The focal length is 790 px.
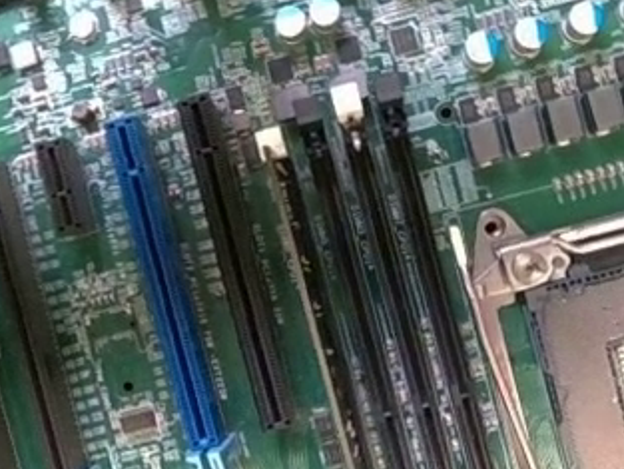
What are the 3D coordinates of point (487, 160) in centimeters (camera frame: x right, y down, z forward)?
(4.5, -1.9, 20.7)

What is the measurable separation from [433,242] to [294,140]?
0.149 feet

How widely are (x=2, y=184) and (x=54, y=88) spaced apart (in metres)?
0.031

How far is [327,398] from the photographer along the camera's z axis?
0.686ft

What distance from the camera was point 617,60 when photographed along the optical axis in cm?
20.9

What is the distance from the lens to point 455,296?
209 mm

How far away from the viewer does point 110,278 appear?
216mm

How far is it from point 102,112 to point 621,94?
13.8 centimetres

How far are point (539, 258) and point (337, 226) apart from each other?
0.170ft

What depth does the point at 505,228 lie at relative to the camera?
211 millimetres

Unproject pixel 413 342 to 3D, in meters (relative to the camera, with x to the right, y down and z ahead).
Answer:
(0.026, 0.028, 0.206)

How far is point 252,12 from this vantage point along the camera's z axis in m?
0.216

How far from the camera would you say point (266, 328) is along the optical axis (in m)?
0.203

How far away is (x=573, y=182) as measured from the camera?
0.209m

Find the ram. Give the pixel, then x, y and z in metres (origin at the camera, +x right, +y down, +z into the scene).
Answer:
[313, 296], at (0.000, 0.017, 0.210)
